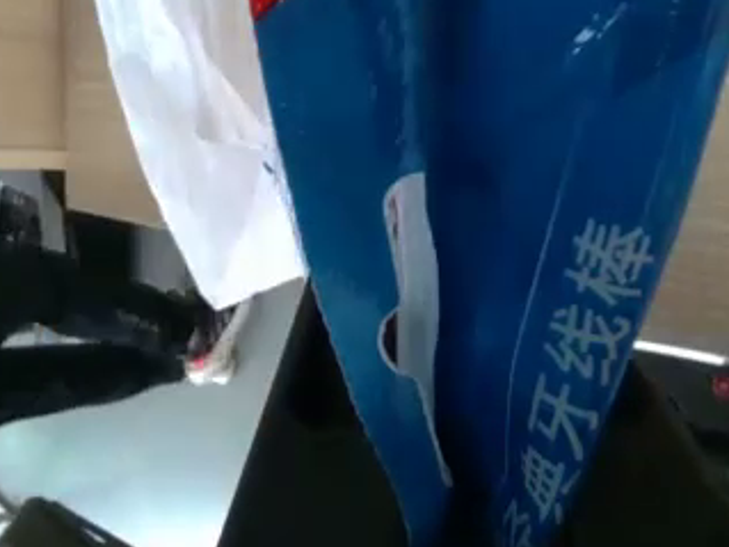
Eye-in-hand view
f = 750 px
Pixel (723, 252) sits 35.4 cm from the camera.
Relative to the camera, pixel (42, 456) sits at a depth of 269.0 cm.
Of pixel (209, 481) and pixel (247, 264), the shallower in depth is pixel (247, 264).
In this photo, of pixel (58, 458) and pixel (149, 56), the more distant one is pixel (58, 458).
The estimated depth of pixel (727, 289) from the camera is 35.4 cm.
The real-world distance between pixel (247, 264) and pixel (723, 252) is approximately 23.9 cm.
